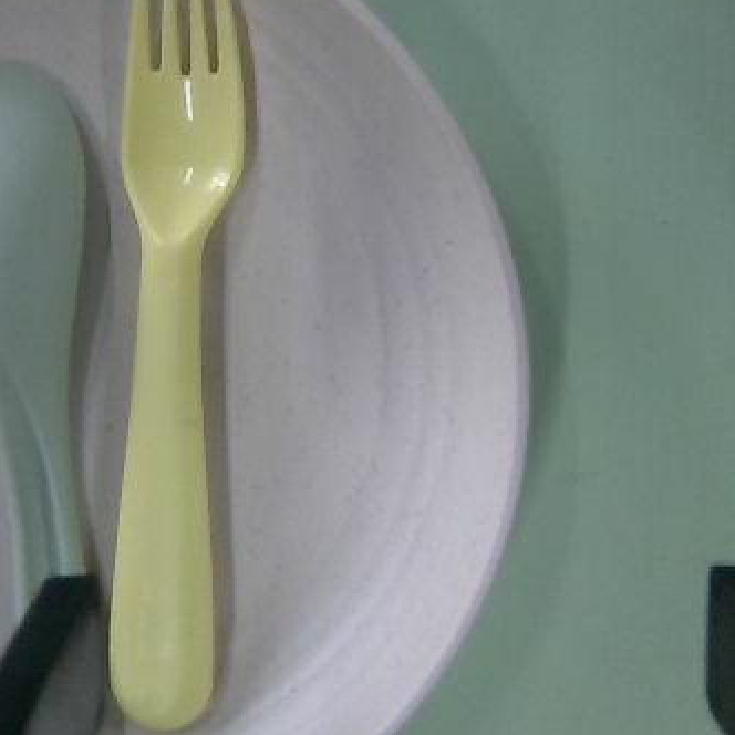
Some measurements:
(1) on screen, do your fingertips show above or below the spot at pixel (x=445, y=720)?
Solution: Above
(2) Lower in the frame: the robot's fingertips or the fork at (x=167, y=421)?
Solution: The robot's fingertips
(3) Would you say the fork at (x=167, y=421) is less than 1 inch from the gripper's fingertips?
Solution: No
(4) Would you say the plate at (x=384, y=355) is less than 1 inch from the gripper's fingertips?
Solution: No
